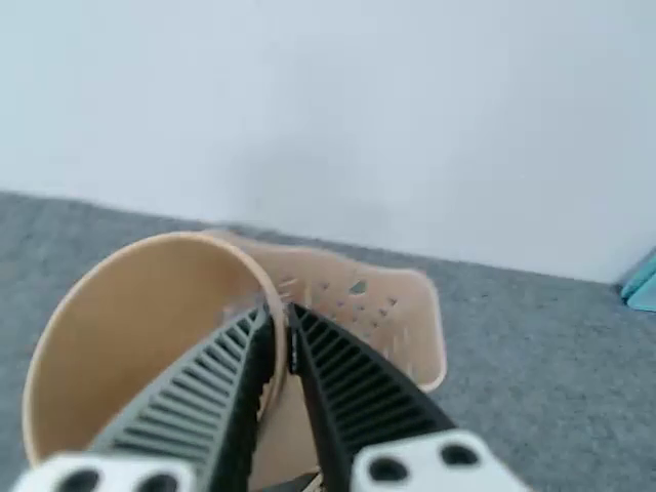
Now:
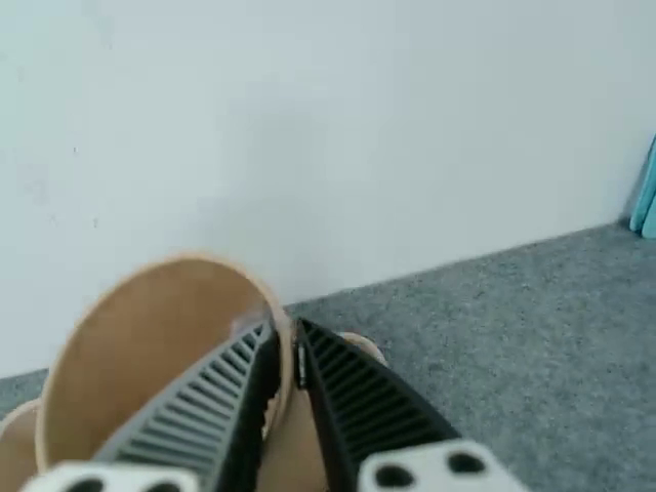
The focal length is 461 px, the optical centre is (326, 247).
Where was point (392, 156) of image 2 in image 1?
[470, 160]
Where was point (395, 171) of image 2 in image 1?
[466, 173]
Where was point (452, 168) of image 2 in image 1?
[509, 189]
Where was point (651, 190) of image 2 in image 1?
[649, 271]
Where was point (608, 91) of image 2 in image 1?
[652, 179]
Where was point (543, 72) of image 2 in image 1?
[611, 144]
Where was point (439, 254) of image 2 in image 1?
[465, 253]
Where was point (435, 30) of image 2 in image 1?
[549, 79]
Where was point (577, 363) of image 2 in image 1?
[540, 371]
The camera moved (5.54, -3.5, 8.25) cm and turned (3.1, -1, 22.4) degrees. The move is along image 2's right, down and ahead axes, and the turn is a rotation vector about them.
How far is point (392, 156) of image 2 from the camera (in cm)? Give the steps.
In image 1: (470, 160)
Lens distortion: small
Without the rotation = (470, 160) rotated by (-3.1, 1, -22.4) degrees = (438, 135)
Parallax in x = 438 − 392 = 46 px
Pixels from centre = 438 − 326 = 112 px
Depth = (focal length × move right − pixels from centre × move ahead) ÷ parallax = (461 × 5.54 − 112 × 8.25) ÷ 46 = (2553.94 − 924) ÷ 46 = 1629.94 ÷ 46 = 35.4 cm
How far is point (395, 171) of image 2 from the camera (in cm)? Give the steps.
In image 1: (466, 173)
Lens distortion: small
Without the rotation = (466, 173) rotated by (-3.1, 1, -22.4) degrees = (439, 149)
Parallax in x = 439 − 395 = 44 px
Pixels from centre = 439 − 326 = 113 px
Depth = (focal length × move right − pixels from centre × move ahead) ÷ parallax = (461 × 5.54 − 113 × 8.25) ÷ 44 = (2553.94 − 932.25) ÷ 44 = 1621.69 ÷ 44 = 36.9 cm
